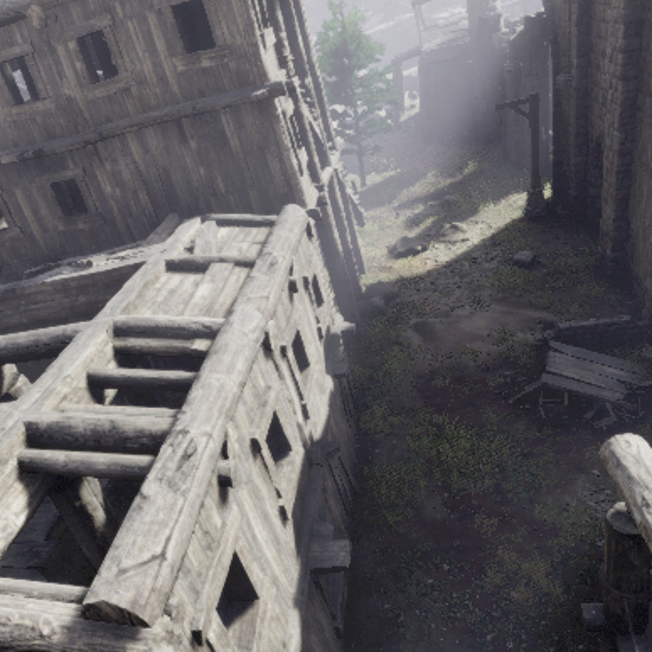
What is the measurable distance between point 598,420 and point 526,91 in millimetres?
18726

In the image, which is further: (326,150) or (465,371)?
(326,150)

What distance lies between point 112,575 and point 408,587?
6966 mm

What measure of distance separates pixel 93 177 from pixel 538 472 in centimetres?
1235

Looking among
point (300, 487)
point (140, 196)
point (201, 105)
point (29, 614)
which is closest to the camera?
point (29, 614)

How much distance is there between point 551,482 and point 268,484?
6818 mm

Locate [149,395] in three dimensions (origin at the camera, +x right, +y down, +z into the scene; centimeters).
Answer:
(-276, 109, 827)

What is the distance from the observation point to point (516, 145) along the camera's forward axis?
93.6 ft

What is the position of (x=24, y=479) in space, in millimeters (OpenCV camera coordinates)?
(-3191, 1626, 5529)

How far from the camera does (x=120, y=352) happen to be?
762 centimetres

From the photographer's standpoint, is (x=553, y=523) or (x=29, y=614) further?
(x=553, y=523)

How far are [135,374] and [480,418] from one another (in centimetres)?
891

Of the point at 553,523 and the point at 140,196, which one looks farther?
the point at 140,196

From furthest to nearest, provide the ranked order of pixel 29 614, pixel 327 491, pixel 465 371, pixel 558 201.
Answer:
1. pixel 558 201
2. pixel 465 371
3. pixel 327 491
4. pixel 29 614

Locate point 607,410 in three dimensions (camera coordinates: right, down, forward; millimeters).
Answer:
(6349, 1928, 12345)

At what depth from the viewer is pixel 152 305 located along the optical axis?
328 inches

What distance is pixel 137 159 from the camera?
42.6ft

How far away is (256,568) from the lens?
5.81 metres

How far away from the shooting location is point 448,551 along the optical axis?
986 cm

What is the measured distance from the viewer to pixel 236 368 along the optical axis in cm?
623

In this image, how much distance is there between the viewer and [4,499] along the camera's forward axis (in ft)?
17.2

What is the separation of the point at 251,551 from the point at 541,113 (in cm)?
2591

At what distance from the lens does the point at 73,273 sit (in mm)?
10153
